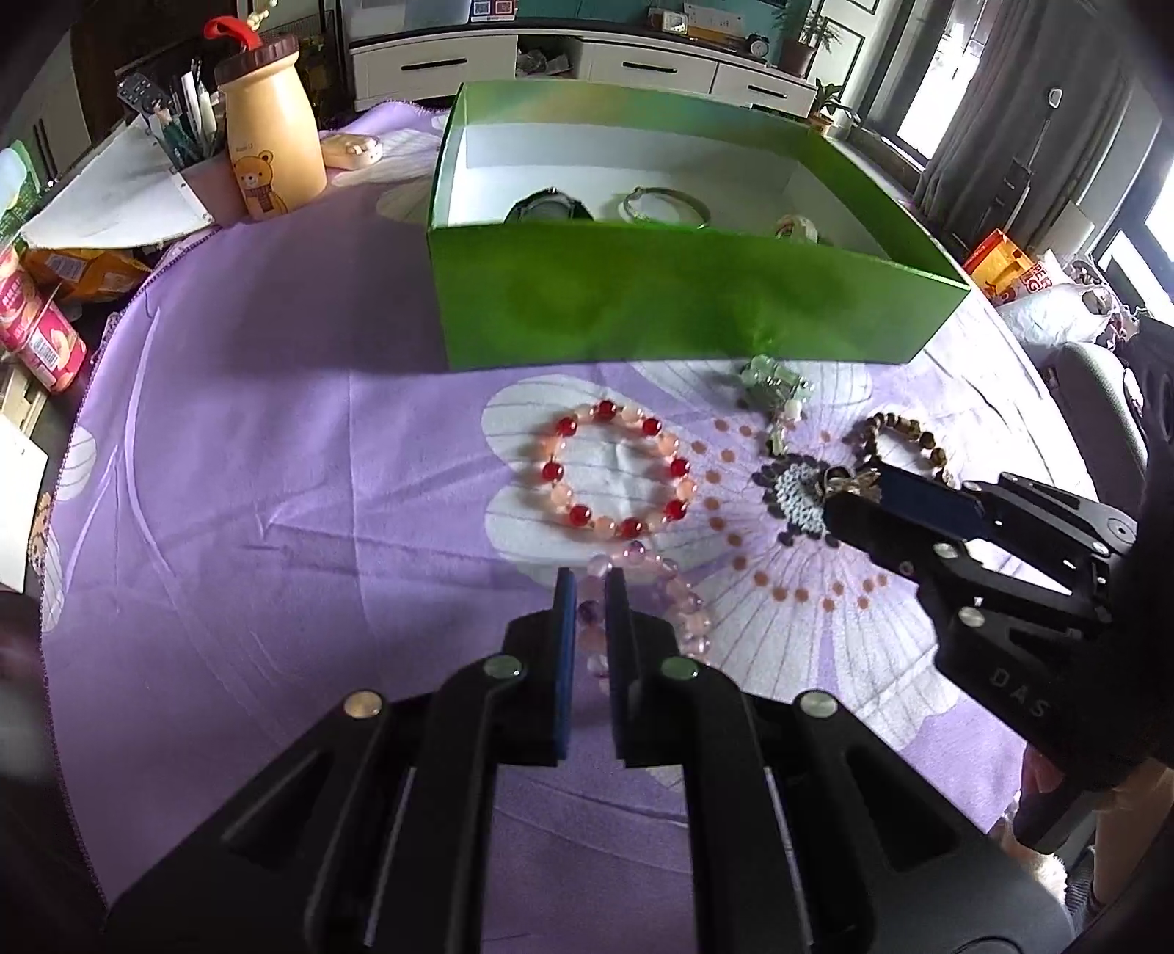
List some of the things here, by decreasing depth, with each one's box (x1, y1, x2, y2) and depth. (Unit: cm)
black watch: [505, 188, 593, 222]; 21.4 cm
green box: [428, 80, 969, 370]; 15.0 cm
pink bead bracelet: [577, 541, 713, 691]; 14.6 cm

